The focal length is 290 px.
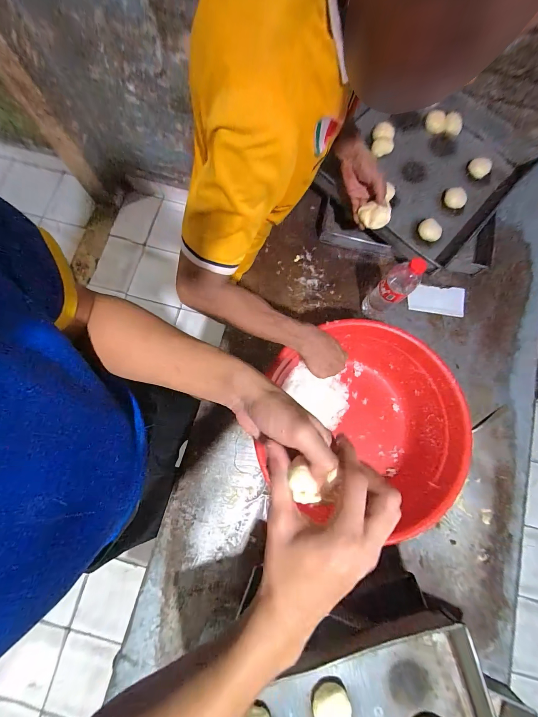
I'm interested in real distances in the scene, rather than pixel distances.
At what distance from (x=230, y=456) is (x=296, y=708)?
414mm

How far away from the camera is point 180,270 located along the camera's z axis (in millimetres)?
487

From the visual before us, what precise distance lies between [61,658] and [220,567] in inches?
47.27

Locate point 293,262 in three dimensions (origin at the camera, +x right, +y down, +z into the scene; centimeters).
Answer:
(6.7, -26.4, 80.3)

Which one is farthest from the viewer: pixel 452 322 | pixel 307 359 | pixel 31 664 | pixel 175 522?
pixel 31 664

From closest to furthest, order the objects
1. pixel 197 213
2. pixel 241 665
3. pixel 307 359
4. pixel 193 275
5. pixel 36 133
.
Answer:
pixel 241 665
pixel 197 213
pixel 193 275
pixel 307 359
pixel 36 133

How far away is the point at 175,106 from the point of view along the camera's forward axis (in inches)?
45.32

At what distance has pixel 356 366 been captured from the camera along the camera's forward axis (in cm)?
73.9

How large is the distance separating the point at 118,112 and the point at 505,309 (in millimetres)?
1694

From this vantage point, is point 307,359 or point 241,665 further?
point 307,359

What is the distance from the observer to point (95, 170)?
151.7cm

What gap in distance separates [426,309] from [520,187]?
0.49 meters

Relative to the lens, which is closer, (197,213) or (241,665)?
(241,665)

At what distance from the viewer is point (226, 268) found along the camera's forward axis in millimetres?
459

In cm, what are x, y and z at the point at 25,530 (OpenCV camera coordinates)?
(-19.8, 14.0, 23.6)

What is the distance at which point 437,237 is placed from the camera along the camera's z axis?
753 millimetres

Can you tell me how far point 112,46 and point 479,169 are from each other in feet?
4.28

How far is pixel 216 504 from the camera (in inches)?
26.39

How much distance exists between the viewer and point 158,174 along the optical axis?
1.57 metres

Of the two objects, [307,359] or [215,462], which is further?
[215,462]

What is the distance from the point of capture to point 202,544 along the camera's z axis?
0.65 m

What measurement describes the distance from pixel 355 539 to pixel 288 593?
0.224ft

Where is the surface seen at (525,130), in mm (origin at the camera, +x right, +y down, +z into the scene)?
(834, -739, 943)
